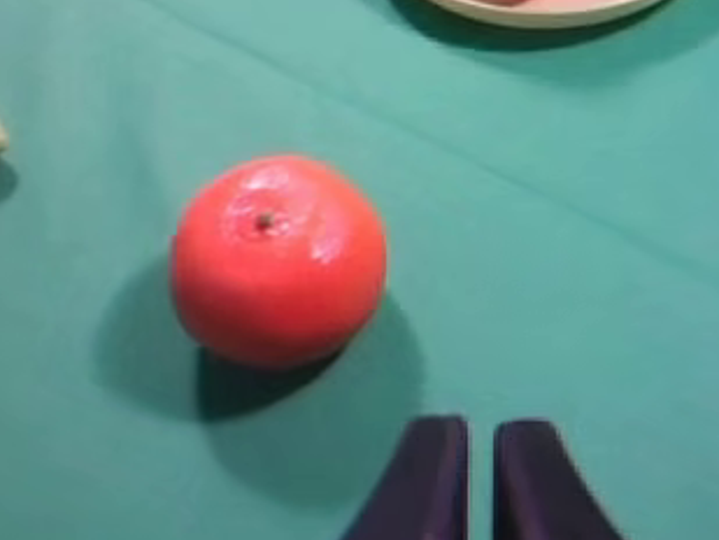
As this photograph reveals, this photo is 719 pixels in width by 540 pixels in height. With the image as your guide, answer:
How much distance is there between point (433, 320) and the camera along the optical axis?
0.449 m

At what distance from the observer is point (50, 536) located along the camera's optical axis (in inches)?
16.33

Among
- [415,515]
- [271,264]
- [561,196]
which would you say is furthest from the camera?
[561,196]

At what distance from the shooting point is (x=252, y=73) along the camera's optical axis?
517mm

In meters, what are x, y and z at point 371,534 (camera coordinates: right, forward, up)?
(0.001, 0.095, -0.021)

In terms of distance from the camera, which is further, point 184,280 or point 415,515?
point 184,280

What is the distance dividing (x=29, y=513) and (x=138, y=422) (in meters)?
0.046

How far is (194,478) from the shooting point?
421 millimetres

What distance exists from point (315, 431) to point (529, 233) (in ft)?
0.391

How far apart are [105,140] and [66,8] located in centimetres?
8.5

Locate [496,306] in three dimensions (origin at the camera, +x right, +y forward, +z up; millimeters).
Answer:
(54, 450, -14)

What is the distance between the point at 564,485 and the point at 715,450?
33.4 cm

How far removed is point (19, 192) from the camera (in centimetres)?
49.0

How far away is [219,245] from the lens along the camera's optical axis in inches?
15.17

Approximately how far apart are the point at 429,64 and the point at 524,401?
0.170 metres

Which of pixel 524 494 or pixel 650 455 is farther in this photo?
pixel 650 455

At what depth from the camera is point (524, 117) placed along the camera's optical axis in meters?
0.496

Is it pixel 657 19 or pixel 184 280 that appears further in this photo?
pixel 657 19

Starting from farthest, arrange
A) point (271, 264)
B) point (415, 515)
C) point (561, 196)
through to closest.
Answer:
point (561, 196) > point (271, 264) > point (415, 515)

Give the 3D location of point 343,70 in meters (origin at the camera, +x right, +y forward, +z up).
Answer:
(-0.008, 0.515, 0.090)

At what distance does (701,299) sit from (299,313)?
0.167 metres

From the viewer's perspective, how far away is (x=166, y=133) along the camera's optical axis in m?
0.502

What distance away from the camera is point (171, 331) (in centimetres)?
45.1
